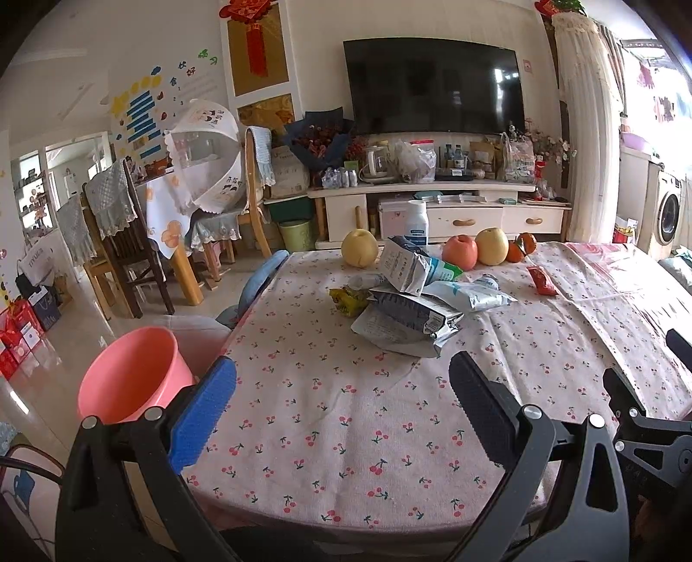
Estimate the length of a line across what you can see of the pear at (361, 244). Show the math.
Real size ≈ 8.4 cm
Opposite edges: (354, 267), (366, 230)
Size in the image = √((366 − 354)² + (267 − 230)²) = 39 px
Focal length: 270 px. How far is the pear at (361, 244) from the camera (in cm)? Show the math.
Depth = focal length × real size / size in the image = 270 × 8.4 / 39 = 58.2 cm
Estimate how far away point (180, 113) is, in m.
1.553
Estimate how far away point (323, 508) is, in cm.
17.4
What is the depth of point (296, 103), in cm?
148.6
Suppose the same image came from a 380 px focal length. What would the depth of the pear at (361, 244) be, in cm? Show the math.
Depth = focal length × real size / size in the image = 380 × 8.4 / 39 = 81.8 cm
